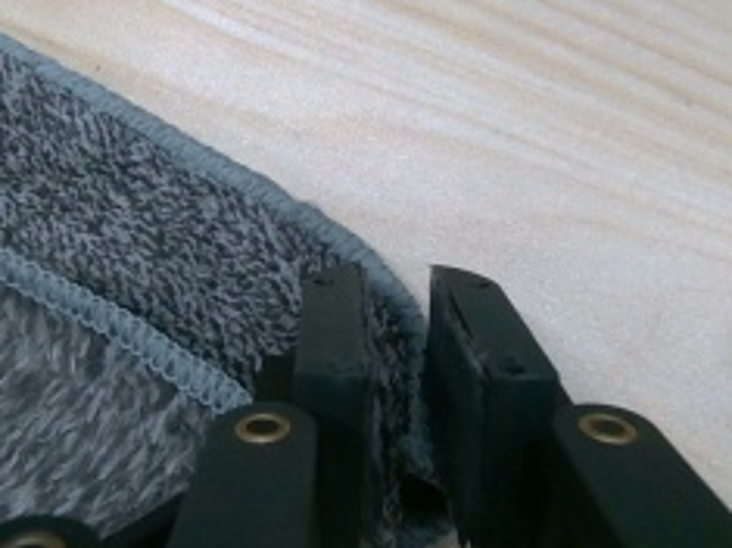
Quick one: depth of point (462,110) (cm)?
13.6 cm

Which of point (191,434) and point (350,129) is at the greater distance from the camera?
Point (350,129)

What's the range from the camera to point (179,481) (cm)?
8.8 cm

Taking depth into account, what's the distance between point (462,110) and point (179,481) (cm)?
8.8 cm

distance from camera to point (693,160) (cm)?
13.3 cm

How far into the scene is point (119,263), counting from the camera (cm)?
10.0 cm

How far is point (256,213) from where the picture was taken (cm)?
10.5 cm

